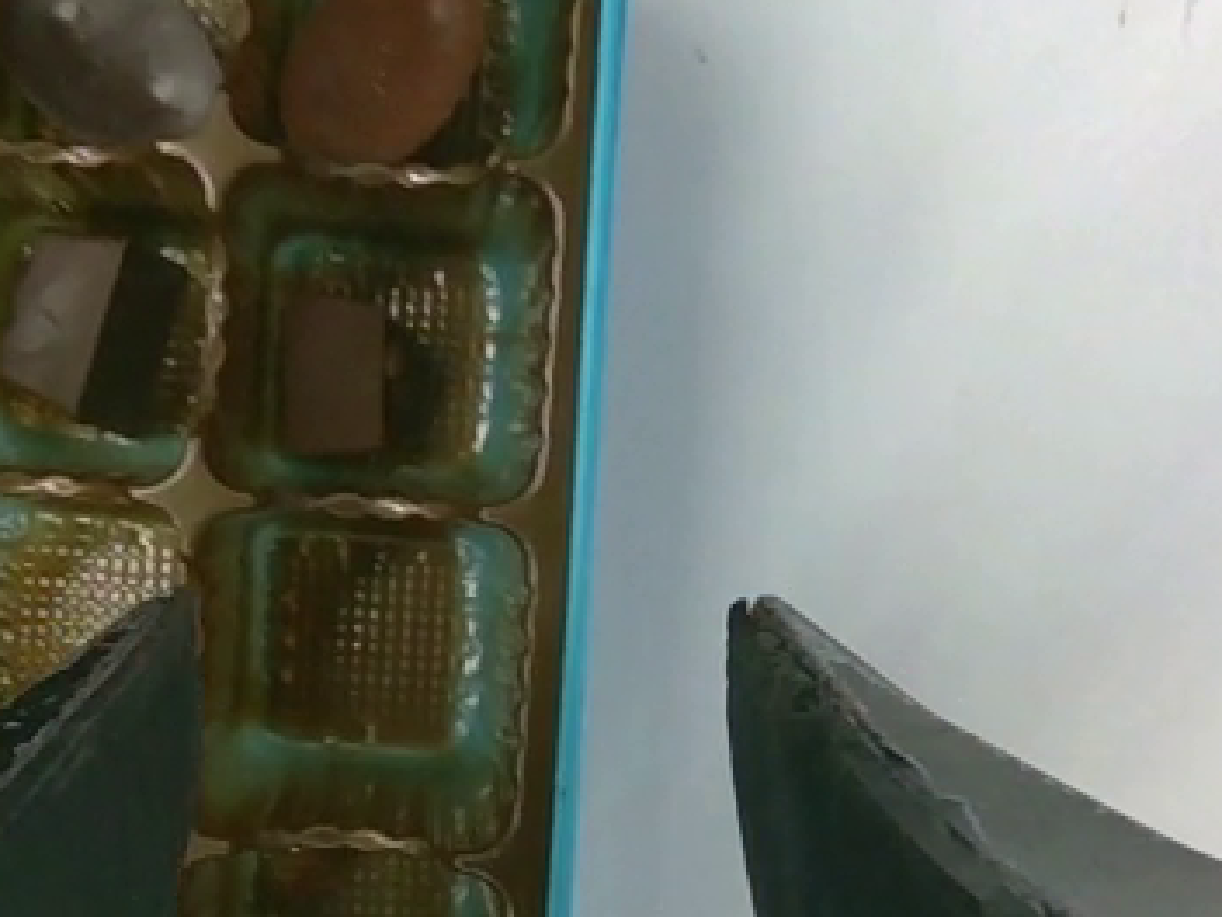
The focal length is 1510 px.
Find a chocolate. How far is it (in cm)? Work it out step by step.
Pixel: (387, 50)
Edges: (315, 7), (452, 109)
Apparent size = sqrt((452 - 315)^2 + (109 - 7)^2) = 171 px
Real size ≈ 2.3 cm
Depth = focal length * real size / apparent size = 1510 * 2.3 / 171 = 20.3 cm
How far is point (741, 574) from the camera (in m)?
0.236
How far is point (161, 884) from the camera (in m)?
0.127
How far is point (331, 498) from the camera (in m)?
0.187
